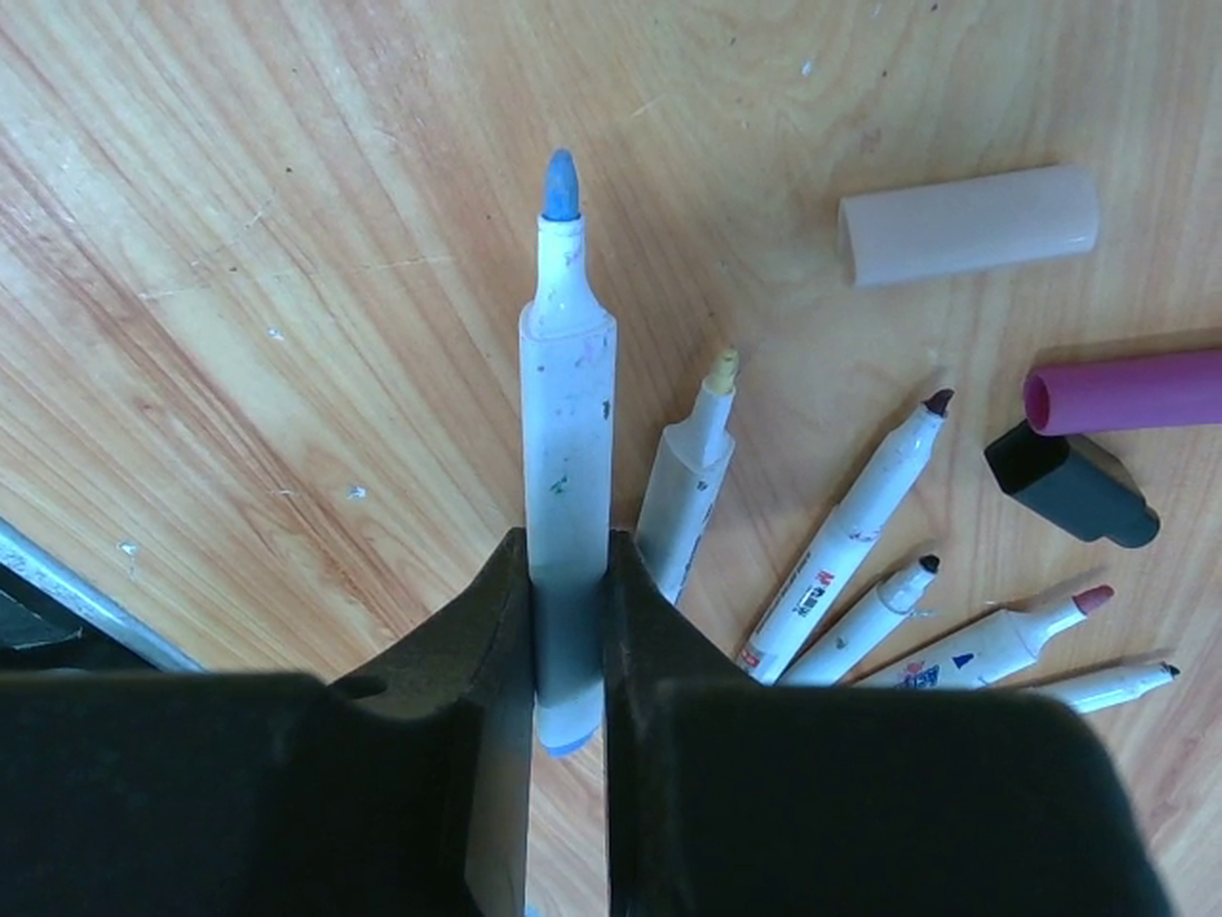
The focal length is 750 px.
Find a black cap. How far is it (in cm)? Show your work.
Pixel: (1066, 478)
Opposite edges: (1052, 522), (1098, 448)
Span in the image = sqrt((1098 - 1052)^2 + (522 - 448)^2) = 87 px
Actual span ≈ 1.5 cm
Depth = focal length * actual span / span in the image = 750 * 1.5 / 87 = 12.9 cm
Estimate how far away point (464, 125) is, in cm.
9.6
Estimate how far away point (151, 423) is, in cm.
13.5
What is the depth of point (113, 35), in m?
0.089
